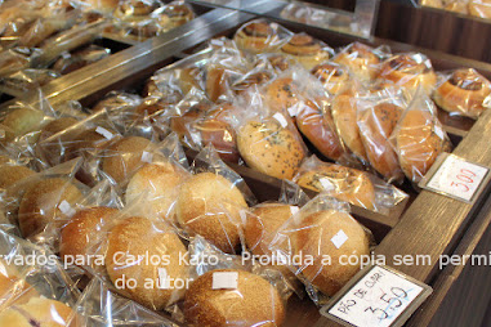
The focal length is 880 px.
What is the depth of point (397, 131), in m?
1.111
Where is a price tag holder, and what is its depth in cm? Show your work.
Location: (376, 303)
Edges: (324, 316), (431, 289)
Span in pixels = sqrt((431 - 324)^2 + (316 - 289)^2) = 110 px
Actual span: about 10.3 cm
Distance from the camera = focal length * actual span / span in pixels = 880 * 10.3 / 110 = 82.4 cm
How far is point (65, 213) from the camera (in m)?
0.941
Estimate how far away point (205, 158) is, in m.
1.067
